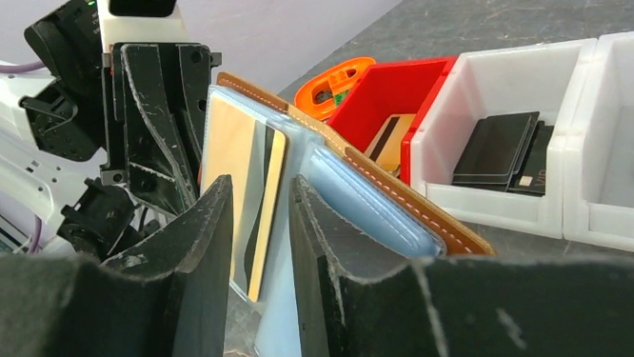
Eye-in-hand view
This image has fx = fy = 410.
Prompt: Width of the white bin located at (524, 79) please. Give it in inches. Tell me briefly.
Response: The white bin located at (524, 79) is approximately 5 inches in width.

Prompt: depth of the white bin located at (524, 79)
Give it in inches. Tell me briefly.
Response: The range from the camera to the white bin located at (524, 79) is 16 inches.

